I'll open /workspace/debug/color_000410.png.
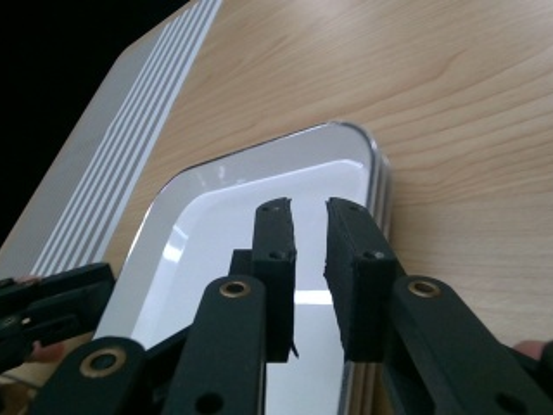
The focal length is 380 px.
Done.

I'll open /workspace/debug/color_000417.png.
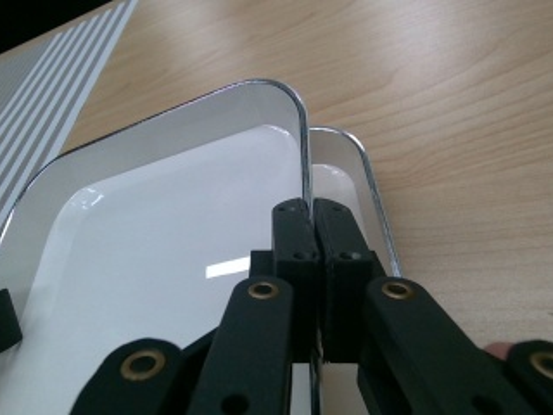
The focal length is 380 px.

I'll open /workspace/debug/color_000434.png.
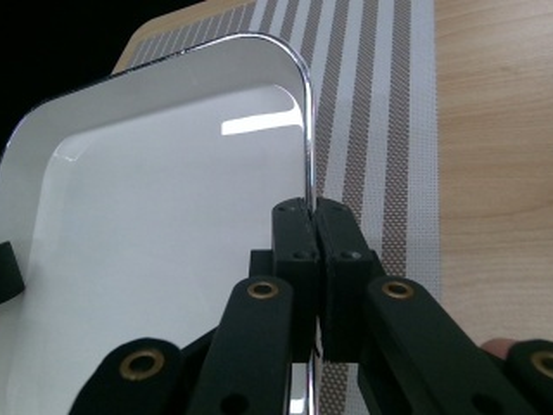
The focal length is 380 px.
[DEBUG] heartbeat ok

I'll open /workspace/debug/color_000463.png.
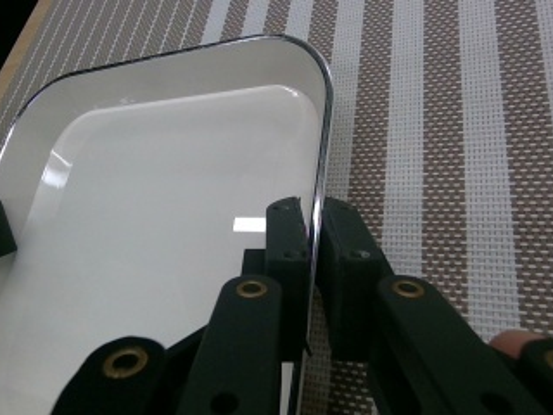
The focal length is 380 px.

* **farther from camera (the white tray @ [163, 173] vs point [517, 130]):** white tray @ [163, 173]
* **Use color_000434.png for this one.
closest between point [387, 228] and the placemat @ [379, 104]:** point [387, 228]
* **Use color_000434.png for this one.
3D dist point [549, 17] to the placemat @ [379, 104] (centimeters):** 10.0
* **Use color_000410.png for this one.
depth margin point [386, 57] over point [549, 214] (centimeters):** 9.2
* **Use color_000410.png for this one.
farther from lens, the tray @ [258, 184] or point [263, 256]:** tray @ [258, 184]
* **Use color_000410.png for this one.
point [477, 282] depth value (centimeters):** 12.5
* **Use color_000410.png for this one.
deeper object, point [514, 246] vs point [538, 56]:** point [538, 56]
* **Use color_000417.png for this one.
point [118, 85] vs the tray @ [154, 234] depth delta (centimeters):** 17.5
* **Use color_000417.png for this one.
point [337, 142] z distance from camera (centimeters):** 17.1
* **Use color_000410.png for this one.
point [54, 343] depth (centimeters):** 19.3
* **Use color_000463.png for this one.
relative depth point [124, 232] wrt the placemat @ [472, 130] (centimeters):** 2.9
